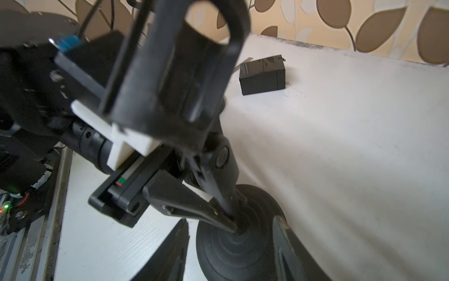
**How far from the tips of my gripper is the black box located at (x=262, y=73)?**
0.316 m

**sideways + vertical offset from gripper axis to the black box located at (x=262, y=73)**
0.072 m to the right, then 0.051 m up

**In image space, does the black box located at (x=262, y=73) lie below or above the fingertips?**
above

